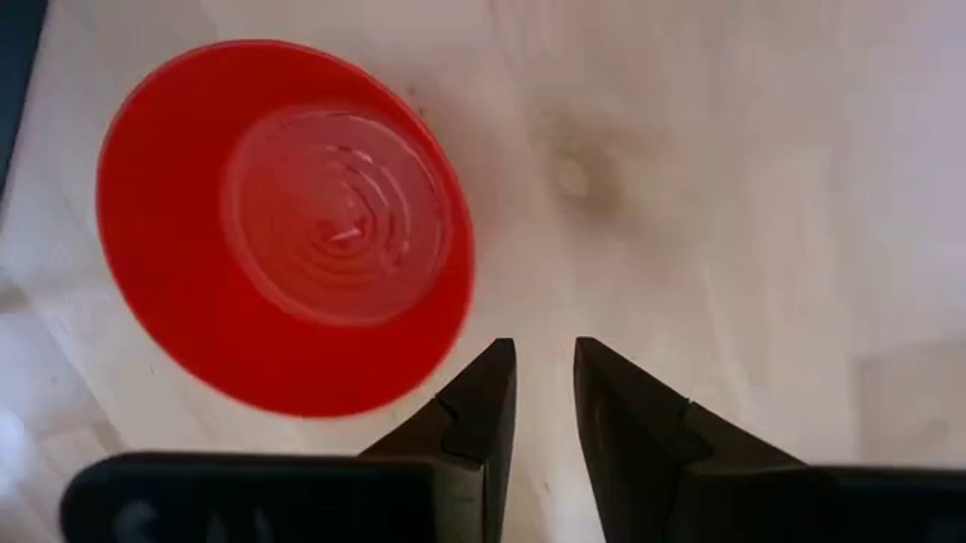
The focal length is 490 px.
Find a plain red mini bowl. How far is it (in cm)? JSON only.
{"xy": [283, 217], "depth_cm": 18.4}
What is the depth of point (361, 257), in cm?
18.5
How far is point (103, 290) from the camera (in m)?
0.20
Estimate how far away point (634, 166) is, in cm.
17.2
